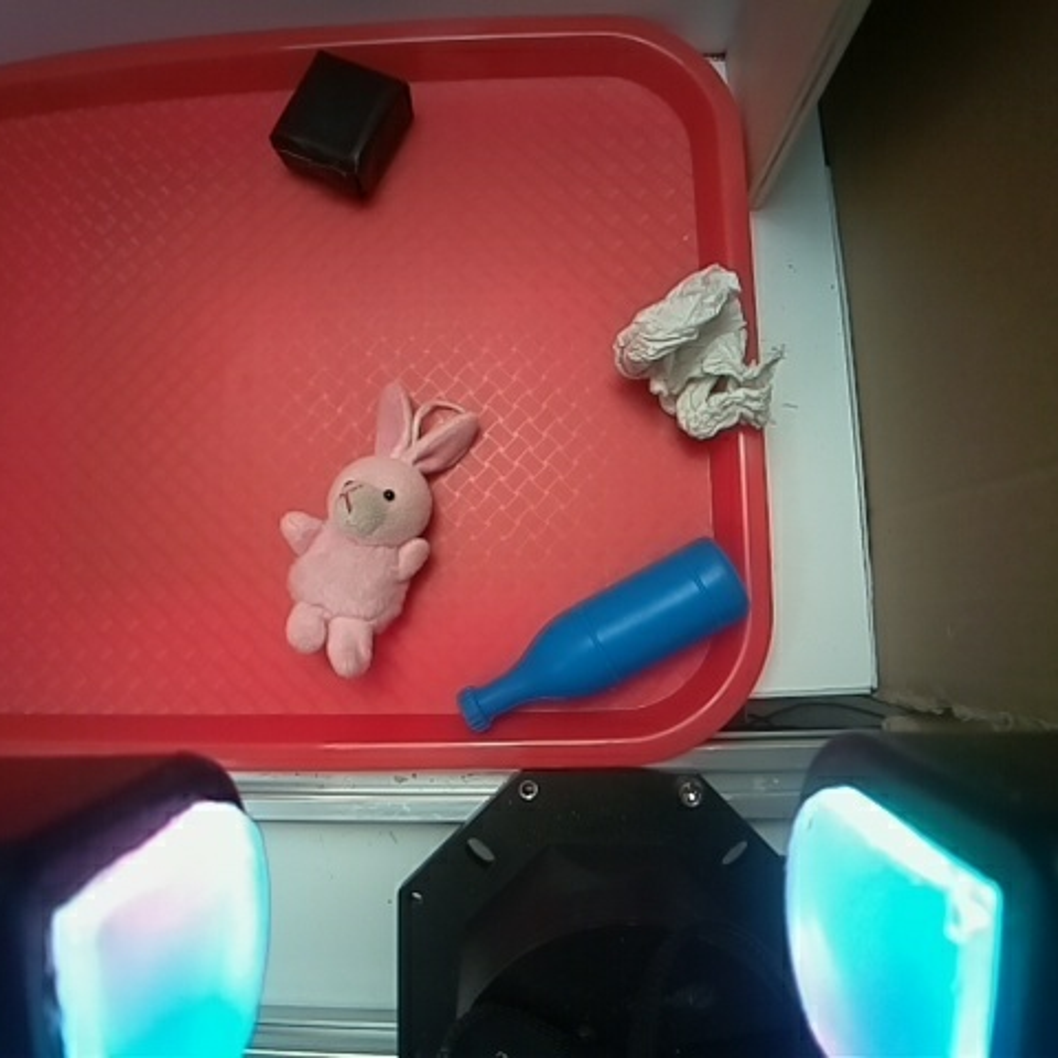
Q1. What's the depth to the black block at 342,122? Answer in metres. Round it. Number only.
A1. 0.27

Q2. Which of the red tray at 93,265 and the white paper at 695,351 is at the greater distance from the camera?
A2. red tray

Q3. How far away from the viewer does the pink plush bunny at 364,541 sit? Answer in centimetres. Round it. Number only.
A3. 24

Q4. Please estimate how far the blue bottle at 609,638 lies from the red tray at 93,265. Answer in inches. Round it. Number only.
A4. 10

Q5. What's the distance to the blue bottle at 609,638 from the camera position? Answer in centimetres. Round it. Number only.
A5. 24

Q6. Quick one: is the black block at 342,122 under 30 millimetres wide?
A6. no

